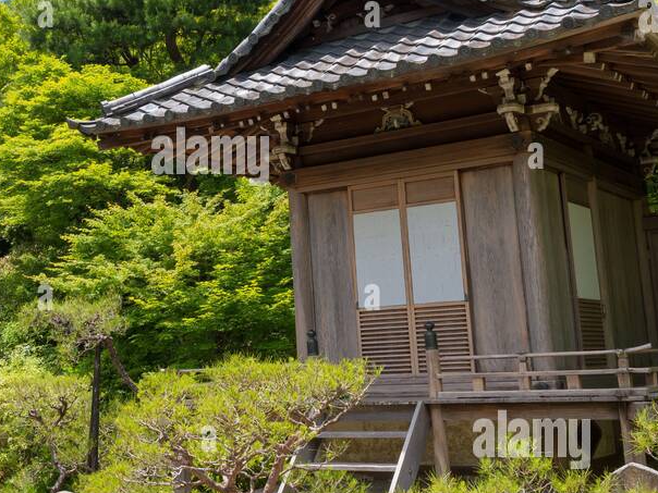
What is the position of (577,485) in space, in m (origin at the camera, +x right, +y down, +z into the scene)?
(1.47, 1.44, 5.60)

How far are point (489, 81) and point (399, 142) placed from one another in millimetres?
1237

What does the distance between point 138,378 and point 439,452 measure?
792 cm

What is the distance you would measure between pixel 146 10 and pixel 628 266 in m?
15.2

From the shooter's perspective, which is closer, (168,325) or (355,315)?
(355,315)

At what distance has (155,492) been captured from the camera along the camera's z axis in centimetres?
533

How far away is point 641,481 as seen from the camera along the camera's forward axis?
22.3 feet

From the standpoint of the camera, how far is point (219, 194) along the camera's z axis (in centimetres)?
1688

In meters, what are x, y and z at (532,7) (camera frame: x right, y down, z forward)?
(1.90, -2.28, 8.55)

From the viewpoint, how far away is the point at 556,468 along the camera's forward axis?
28.6ft

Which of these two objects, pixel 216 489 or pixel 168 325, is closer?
pixel 216 489

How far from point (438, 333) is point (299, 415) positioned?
3.53 m

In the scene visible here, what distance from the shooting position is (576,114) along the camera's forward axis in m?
9.90

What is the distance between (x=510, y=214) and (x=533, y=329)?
1116 millimetres

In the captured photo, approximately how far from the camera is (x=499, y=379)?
8739mm

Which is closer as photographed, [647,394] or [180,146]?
[647,394]

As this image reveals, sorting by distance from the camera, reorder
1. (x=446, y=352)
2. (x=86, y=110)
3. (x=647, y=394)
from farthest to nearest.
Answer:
(x=86, y=110)
(x=446, y=352)
(x=647, y=394)

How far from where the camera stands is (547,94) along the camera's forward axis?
29.0 feet

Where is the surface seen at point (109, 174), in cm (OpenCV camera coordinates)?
(-448, -147, 1743)

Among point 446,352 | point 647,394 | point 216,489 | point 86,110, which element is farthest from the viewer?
point 86,110

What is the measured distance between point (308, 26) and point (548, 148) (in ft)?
9.88

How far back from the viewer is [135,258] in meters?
15.1

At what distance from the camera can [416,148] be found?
9.17 metres
